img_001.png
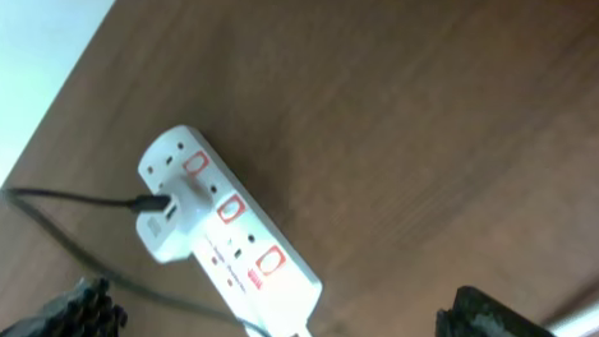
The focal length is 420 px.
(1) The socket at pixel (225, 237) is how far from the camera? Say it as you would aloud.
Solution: Fourteen inches
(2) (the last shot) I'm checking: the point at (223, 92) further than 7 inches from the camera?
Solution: Yes
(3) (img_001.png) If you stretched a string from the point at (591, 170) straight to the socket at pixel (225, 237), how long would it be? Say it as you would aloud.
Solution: Ten inches
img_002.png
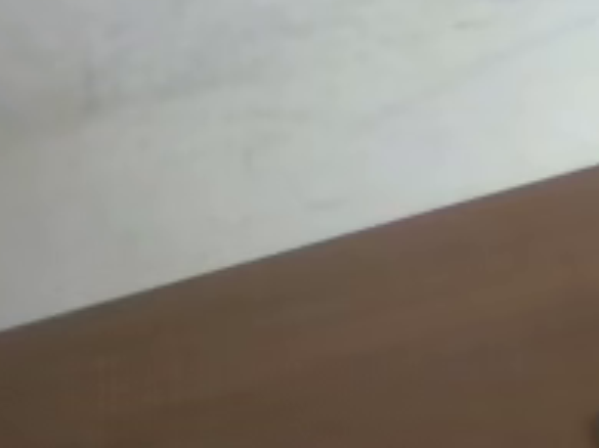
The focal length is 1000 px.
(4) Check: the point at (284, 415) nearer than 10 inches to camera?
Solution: No
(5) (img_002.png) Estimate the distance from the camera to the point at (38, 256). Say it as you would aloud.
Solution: Twenty-six inches
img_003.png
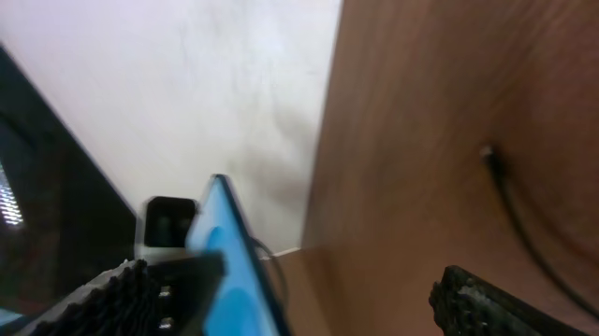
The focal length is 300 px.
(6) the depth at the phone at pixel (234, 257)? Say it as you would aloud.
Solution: Seven inches
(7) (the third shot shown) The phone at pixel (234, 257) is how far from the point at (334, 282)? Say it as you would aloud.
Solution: Twenty-four inches
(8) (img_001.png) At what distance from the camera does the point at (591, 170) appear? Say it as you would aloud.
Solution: Ten inches
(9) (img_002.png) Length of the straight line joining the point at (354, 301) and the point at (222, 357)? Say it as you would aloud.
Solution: Three inches
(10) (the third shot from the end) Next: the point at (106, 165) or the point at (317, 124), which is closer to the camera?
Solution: The point at (317, 124)
